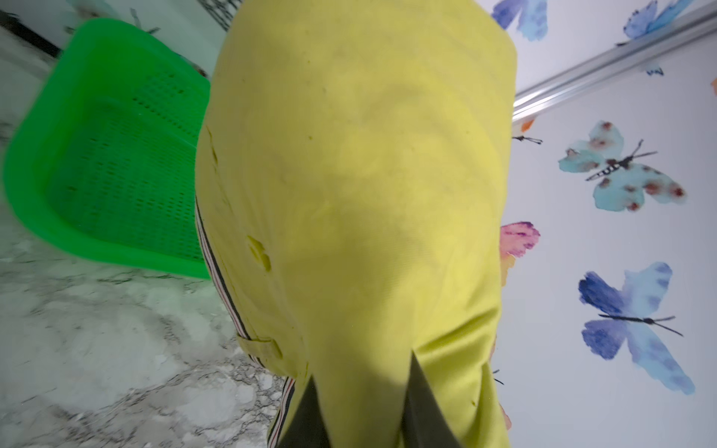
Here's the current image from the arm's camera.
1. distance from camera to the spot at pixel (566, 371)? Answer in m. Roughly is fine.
0.43 m
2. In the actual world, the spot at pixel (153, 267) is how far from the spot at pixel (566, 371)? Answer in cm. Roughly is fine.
64 cm
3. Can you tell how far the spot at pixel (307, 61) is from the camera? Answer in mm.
71 mm
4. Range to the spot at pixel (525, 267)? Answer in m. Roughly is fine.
0.49 m
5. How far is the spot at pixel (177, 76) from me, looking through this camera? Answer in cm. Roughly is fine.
33 cm
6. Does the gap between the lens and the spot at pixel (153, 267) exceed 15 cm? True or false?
true
